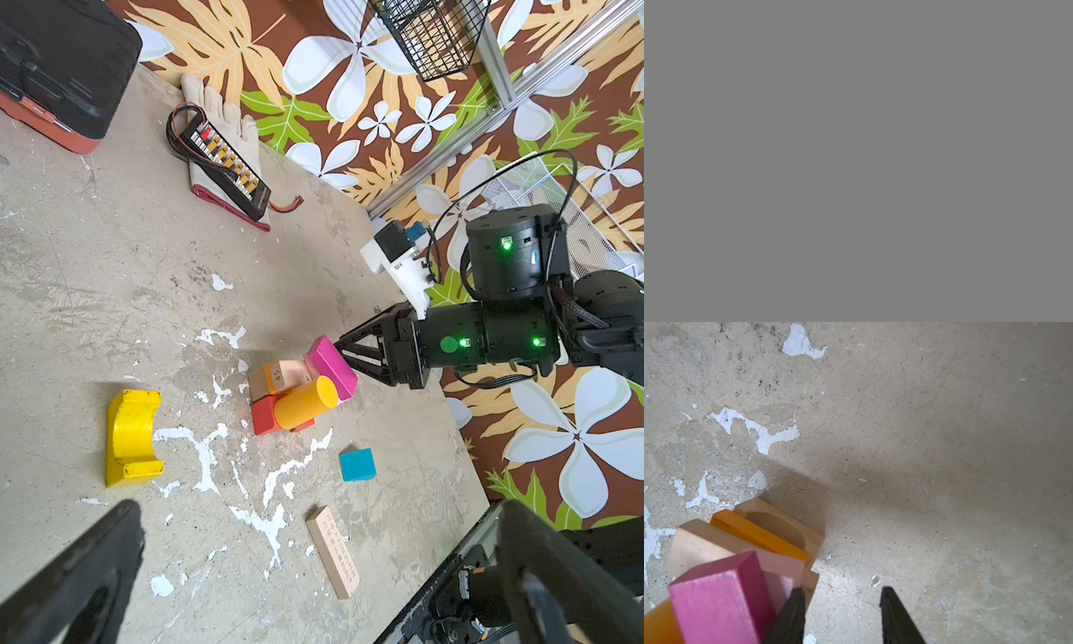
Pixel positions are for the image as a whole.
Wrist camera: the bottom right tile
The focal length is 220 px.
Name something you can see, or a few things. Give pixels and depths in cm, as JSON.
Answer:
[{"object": "magenta block", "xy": [719, 607], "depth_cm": 7.6}, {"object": "pale pink block", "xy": [782, 564], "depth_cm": 9.6}]

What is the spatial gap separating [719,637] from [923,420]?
154 mm

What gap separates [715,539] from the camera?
10.9 centimetres

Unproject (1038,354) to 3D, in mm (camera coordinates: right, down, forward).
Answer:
(117, -79, 154)

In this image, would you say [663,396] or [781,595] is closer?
[781,595]

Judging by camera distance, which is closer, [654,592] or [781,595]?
[781,595]

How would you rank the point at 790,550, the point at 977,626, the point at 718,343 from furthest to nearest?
the point at 977,626 > the point at 718,343 > the point at 790,550

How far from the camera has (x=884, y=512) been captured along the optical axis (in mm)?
164

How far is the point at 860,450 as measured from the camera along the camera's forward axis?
0.160m

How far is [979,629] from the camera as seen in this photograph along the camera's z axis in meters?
0.173

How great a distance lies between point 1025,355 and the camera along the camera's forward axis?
0.154 m

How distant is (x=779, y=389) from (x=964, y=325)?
0.132 meters

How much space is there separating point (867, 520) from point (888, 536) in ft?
0.062

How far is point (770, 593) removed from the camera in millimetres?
89

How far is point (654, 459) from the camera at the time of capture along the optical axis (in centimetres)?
16.1

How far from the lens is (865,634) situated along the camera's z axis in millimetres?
174

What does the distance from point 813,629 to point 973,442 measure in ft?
0.569

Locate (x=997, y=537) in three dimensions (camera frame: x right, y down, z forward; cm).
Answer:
(9.6, 3.5, 16.6)
